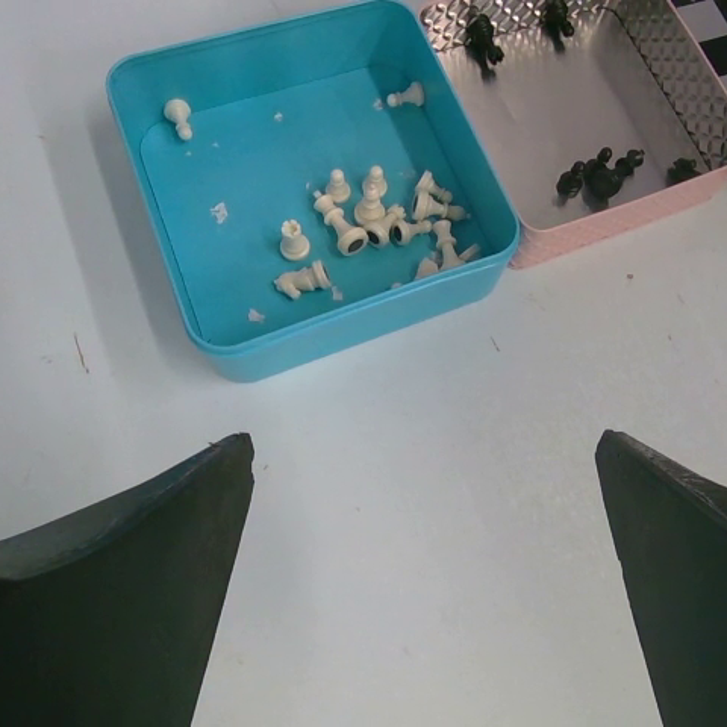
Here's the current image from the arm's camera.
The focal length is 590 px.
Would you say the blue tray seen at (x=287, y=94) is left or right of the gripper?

The answer is left.

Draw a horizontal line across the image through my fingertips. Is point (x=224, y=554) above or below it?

Point (x=224, y=554) appears below the fingertips in the image.

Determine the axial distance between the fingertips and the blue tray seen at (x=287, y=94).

Approximately 30.7cm.

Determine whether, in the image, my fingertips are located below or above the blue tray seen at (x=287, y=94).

The fingertips appear below the blue tray seen at (x=287, y=94) in the image.

